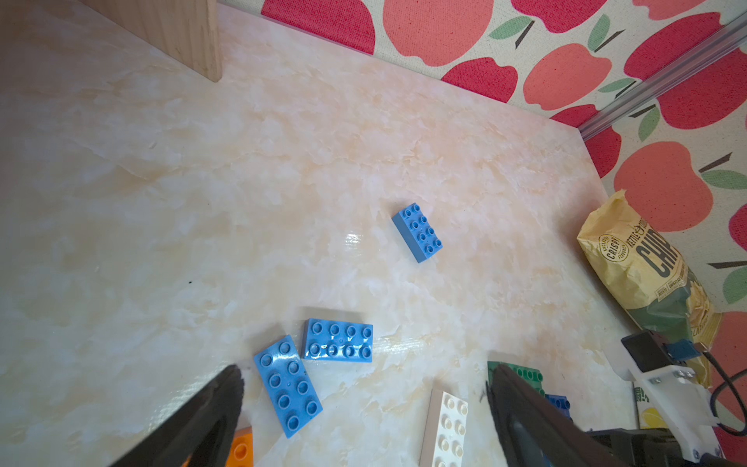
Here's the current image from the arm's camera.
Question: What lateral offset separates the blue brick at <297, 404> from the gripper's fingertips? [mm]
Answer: Left by 58mm.

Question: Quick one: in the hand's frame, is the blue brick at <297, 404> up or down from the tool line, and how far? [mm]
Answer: Down by 125mm.

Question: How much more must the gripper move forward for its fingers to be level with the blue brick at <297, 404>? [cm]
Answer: Approx. 7cm.

